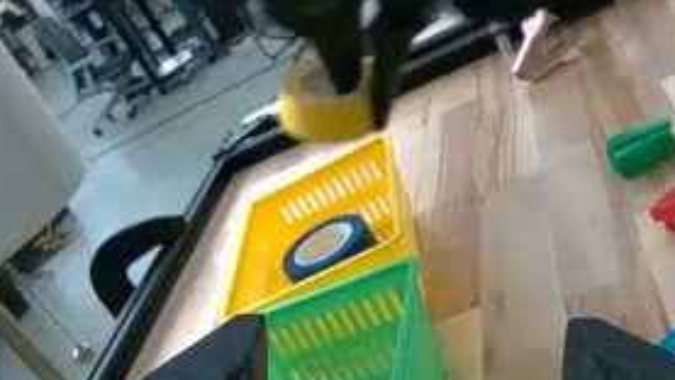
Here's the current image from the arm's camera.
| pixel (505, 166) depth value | 544 mm. |
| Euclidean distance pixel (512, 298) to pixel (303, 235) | 162 mm. |
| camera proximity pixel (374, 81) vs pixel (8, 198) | Pixel (8, 198). |
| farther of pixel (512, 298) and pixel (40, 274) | Pixel (40, 274). |
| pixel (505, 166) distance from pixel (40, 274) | 3433 mm. |
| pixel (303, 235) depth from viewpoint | 523 mm. |
